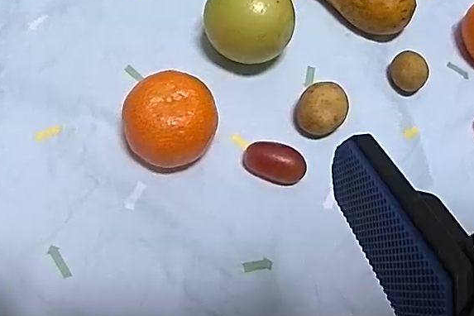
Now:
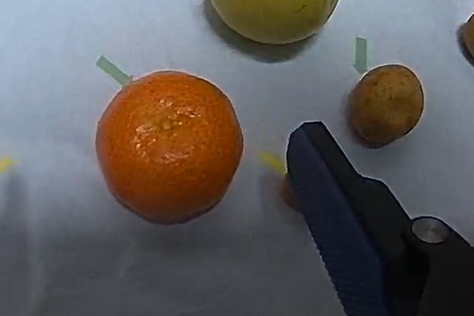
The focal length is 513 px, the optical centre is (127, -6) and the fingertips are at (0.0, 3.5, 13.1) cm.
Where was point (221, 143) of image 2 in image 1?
[205, 117]
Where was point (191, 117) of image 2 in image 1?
[185, 96]
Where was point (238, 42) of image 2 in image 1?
[222, 61]
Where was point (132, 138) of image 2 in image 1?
[147, 105]
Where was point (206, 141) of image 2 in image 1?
[196, 113]
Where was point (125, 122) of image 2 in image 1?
[143, 95]
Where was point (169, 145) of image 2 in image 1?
[171, 112]
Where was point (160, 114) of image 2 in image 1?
[166, 92]
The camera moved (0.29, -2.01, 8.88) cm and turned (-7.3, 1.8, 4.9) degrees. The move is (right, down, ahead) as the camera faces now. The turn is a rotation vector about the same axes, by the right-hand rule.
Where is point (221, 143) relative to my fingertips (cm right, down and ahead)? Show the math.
In image 1: (205, 117)
Lens distortion: small
With the camera's turn undone = (205, 117) rotated by (7.3, -1.8, -4.9) degrees = (194, 43)
Parallax in y = 43 - 143 = -100 px
Pixels from centre = 43 - (-6) = 49 px
Depth = (focal length * move down - pixels from centre * move ahead) / parallax = (513 * (-2.01) - 49 * 8.88) / (-100) = (-1031.13 - 435.12) / (-100) = -1466.25 / (-100) = 14.7 cm
Right of the camera: about 2.8 cm
Down from the camera: about 4.4 cm
From the fingertips = (right, down, depth) - fingertips = (2.8, 4.4, 14.7) - (0.0, 3.5, 13.1) = (2.8, 0.9, 1.6) cm
Would the fingertips close on that exact spot? maybe
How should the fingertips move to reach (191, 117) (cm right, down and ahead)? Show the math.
In image 1: (185, 96)
Lens distortion: small
With the camera's turn undone = (185, 96) rotated by (7.3, -1.8, -4.9) degrees = (173, 25)
Parallax in y = 25 - 117 = -92 px
Pixels from centre = 25 - (-6) = 31 px
Depth = (focal length * move down - pixels from centre * move ahead) / parallax = (513 * (-2.01) - 31 * 8.88) / (-92) = (-1031.13 - 275.28) / (-92) = -1306.41 / (-92) = 14.2 cm
Right of the camera = (x - centre x) * depth / focal length = (191 - 127) * 14.2 / 513 = 1.8 cm
Down from the camera = (y - centre y) * depth / focal length = (117 - (-6)) * 14.2 / 513 = 3.4 cm
From the fingertips = (right, down, depth) - fingertips = (1.8, 3.4, 14.2) - (0.0, 3.5, 13.1) = (1.8, -0.1, 1.1) cm
Would the fingertips close on that exact spot? maybe
